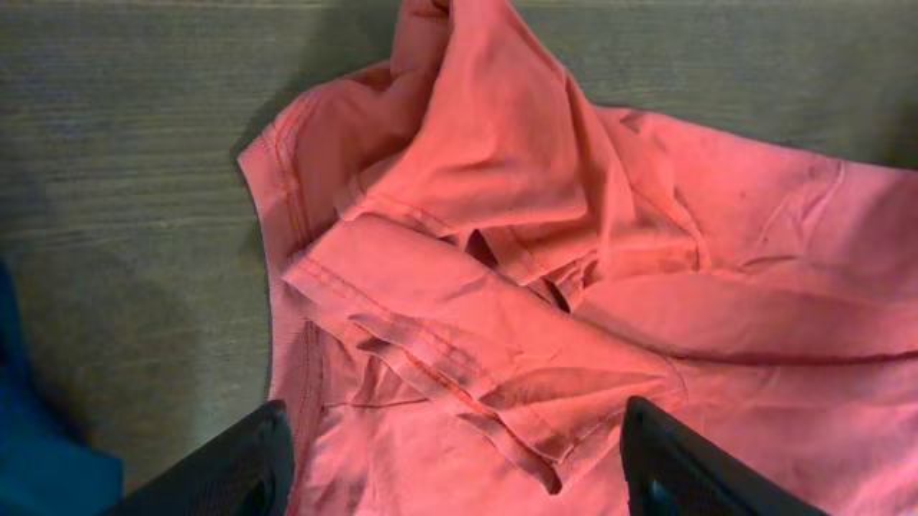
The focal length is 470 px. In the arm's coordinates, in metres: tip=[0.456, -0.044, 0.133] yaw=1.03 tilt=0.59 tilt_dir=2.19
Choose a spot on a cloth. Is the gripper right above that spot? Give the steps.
Cloth: pixel (550, 255)
Going straight down, the gripper lands at: (388, 351)
Offset right in the image ≈ 0.077 m
Offset up in the image ≈ 0.046 m
Image right, in the arm's axes = (cos(yaw), sin(yaw)) = (cos(1.03), sin(1.03)) = (0.515, 0.857)
Image up, in the arm's axes = (-sin(yaw), cos(yaw)) = (-0.857, 0.515)
Move = offset right * image right + offset up * image up = 0.077 * (0.515, 0.857) + 0.046 * (-0.857, 0.515) = (0.000, 0.090) m
New position = tip + move = (0.456, -0.044) + (0.000, 0.090) = (0.456, 0.046) m
Length of the move = sqrt(0.000^2 + 0.090^2) = 0.090 m
Lined up (within 0.02 m)? 0.090 >= 0.02, so no
